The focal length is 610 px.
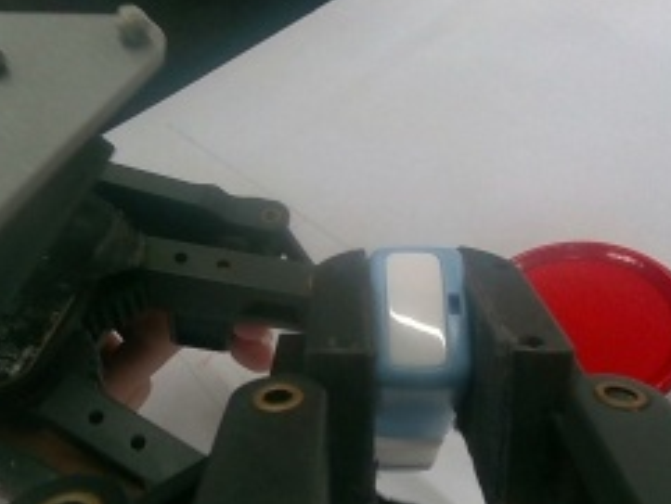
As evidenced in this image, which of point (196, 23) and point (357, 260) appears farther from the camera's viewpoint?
point (196, 23)

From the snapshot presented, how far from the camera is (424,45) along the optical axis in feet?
1.394

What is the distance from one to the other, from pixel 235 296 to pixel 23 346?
0.150 ft

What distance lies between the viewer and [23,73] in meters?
0.094

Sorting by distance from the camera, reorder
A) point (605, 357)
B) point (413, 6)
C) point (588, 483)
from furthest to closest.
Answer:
point (413, 6)
point (605, 357)
point (588, 483)

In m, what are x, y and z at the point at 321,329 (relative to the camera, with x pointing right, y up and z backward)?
(-0.002, -0.010, -0.079)

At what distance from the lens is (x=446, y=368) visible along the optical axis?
0.085 meters

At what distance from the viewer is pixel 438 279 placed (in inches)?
3.62

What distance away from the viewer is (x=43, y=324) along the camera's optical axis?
0.123 m

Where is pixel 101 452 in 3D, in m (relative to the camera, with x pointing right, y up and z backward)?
(-0.046, -0.040, -0.120)

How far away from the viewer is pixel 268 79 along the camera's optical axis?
1.518 feet

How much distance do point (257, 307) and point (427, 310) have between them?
0.217 feet

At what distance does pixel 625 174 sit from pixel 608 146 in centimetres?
2.3

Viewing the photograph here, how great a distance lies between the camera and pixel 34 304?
124 mm

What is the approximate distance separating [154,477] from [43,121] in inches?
2.72

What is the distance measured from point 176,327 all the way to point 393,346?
102mm

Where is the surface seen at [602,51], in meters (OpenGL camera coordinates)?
(0.157, 0.117, -0.350)

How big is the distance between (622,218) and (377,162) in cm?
13.6

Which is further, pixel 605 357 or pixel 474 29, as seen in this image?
pixel 474 29

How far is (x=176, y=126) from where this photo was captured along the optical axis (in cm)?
45.3

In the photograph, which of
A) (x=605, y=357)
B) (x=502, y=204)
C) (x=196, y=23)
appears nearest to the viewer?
(x=605, y=357)

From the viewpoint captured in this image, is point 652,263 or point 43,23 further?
point 652,263

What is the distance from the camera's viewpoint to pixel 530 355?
7.1 centimetres
